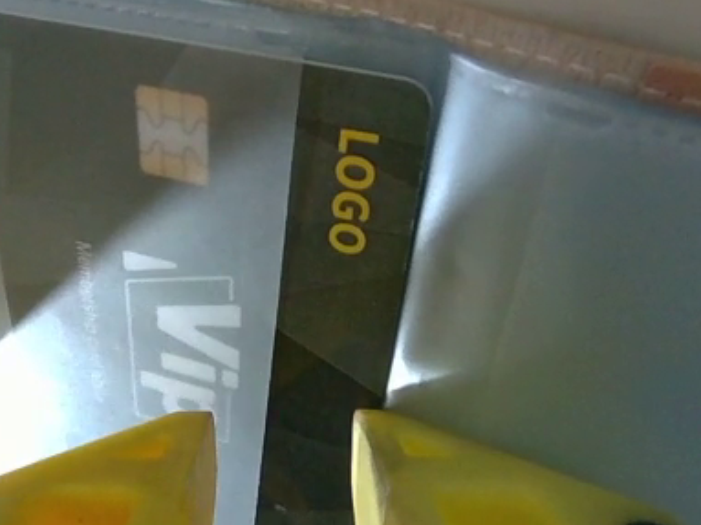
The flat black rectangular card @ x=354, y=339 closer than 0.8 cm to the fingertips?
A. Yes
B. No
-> B. No
